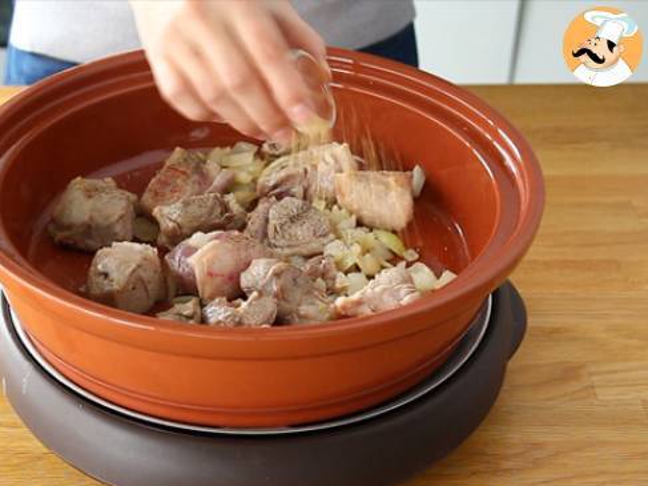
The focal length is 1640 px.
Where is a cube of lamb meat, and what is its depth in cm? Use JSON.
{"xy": [306, 172], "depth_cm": 101.6}
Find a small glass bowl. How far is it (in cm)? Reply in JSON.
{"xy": [317, 84], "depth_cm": 83.3}
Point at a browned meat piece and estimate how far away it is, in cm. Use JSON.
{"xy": [197, 217], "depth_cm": 97.5}
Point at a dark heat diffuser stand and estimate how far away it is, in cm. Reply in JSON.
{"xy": [266, 449], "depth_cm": 84.1}
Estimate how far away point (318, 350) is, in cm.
79.8
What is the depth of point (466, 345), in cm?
90.3
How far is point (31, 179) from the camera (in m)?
0.991
